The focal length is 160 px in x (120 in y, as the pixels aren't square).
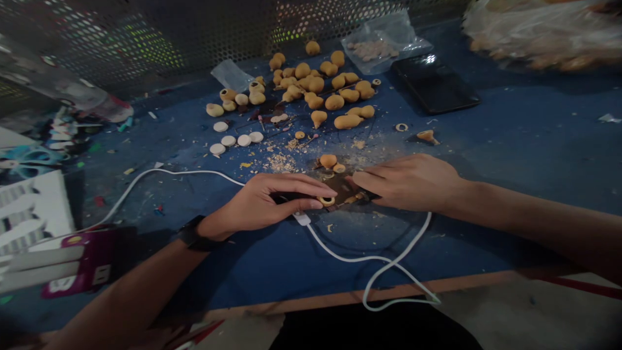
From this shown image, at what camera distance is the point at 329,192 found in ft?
0.567

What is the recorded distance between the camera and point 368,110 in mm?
258

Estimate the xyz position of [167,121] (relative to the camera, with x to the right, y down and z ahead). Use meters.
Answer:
(-0.302, -0.147, 0.312)

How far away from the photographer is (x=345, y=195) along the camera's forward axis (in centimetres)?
22.3

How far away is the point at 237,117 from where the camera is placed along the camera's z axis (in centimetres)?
29.9

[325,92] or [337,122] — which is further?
[325,92]

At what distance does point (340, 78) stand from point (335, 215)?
315 millimetres

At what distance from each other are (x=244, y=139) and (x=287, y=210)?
0.186 m

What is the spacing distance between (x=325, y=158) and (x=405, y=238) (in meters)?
0.170

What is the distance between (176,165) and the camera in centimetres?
27.2

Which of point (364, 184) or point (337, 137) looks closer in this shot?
point (364, 184)

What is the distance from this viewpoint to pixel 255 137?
0.269m

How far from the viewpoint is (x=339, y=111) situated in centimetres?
28.5

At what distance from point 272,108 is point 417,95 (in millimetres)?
254

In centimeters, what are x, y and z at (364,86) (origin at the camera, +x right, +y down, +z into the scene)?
(9.1, -20.3, 27.9)

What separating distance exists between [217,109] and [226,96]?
0.038m

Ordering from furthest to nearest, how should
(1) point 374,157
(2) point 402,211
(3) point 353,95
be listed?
(3) point 353,95
(1) point 374,157
(2) point 402,211

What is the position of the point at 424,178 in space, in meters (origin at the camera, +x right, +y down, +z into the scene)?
(0.110, 0.004, 0.158)

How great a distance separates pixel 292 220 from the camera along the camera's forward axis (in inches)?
8.59

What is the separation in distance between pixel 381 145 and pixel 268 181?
0.194 m

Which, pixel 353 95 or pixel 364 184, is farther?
pixel 353 95

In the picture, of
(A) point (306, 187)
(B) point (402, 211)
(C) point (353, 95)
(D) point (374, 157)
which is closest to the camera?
(A) point (306, 187)

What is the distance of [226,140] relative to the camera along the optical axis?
273mm
